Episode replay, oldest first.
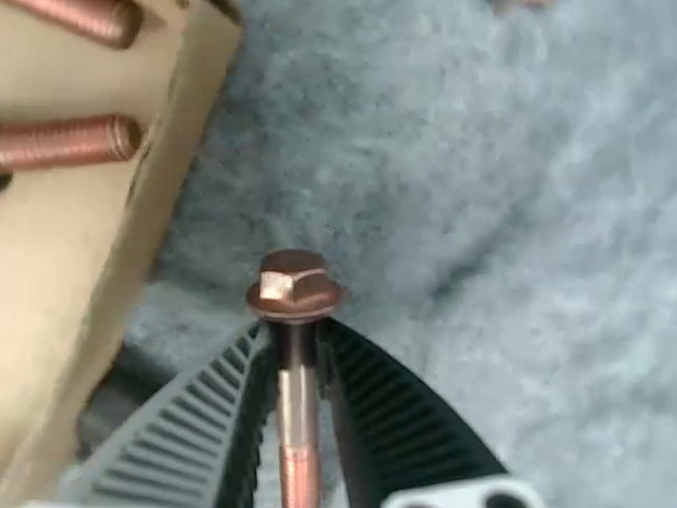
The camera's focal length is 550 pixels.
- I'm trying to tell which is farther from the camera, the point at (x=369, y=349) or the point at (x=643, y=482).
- the point at (x=643, y=482)
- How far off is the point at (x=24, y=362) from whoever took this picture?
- 13.7 centimetres
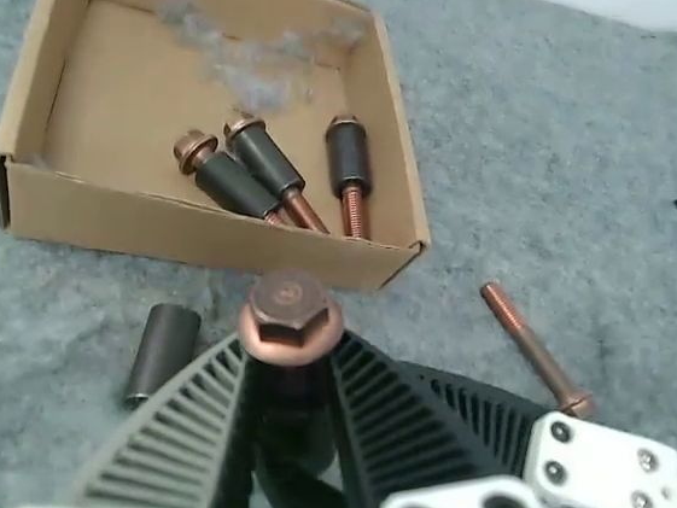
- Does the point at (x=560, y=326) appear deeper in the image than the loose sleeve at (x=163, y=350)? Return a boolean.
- true
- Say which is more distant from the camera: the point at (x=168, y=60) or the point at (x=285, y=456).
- the point at (x=168, y=60)
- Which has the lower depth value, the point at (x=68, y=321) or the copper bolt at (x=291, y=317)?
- the copper bolt at (x=291, y=317)
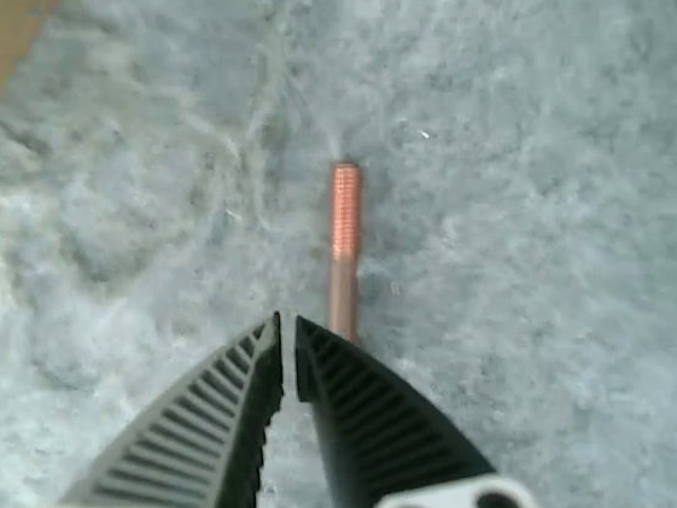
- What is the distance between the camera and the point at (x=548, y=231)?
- 15.7 centimetres
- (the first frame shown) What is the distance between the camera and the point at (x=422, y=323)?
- 12.5 centimetres
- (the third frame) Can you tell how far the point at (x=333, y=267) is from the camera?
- 16.1 centimetres
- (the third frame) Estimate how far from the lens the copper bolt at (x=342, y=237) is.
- 15.9 centimetres
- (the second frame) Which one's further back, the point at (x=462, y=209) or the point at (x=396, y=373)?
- the point at (x=462, y=209)
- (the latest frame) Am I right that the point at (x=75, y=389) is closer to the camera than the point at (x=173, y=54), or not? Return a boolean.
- false
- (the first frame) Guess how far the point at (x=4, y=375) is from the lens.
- 13.8 centimetres
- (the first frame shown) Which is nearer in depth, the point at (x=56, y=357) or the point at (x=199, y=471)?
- the point at (x=199, y=471)
